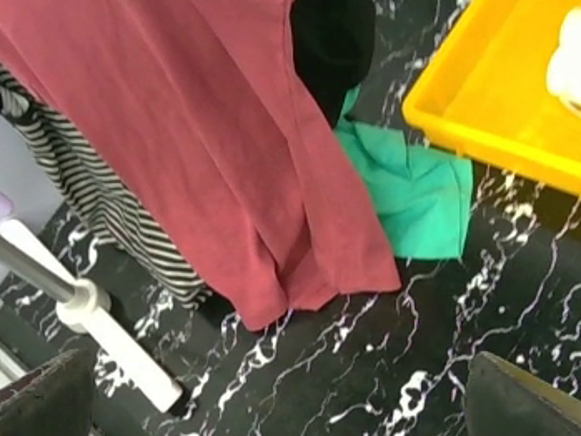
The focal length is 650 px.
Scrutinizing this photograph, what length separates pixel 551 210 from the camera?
617 mm

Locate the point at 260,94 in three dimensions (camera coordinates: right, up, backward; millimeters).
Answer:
(-23, 93, -504)

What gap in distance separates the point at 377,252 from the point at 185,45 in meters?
0.253

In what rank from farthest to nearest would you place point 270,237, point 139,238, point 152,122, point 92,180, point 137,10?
1. point 92,180
2. point 139,238
3. point 270,237
4. point 152,122
5. point 137,10

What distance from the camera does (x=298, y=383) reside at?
62.2cm

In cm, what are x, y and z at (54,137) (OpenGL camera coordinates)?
(-25.2, 8.5, -70.1)

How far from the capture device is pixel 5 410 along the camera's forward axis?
10.5cm

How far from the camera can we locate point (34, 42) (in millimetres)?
531

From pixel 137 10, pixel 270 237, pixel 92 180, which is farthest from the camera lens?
pixel 92 180

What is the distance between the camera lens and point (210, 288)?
2.263ft

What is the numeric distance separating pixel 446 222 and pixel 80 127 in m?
0.352

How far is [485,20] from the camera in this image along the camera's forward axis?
708 millimetres

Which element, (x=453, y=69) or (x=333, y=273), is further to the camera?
(x=453, y=69)

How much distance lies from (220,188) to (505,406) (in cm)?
49.6

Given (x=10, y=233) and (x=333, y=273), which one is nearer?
(x=333, y=273)

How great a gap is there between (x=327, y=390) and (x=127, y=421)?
0.224 m

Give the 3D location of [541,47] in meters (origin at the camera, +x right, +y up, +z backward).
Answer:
(0.264, 0.178, -0.706)

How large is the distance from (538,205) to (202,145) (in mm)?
320

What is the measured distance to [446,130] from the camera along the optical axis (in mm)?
633

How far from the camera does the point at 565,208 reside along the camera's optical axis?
2.011ft

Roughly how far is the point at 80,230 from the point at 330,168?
411mm

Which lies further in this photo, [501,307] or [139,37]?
[501,307]

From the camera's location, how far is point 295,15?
0.585 meters
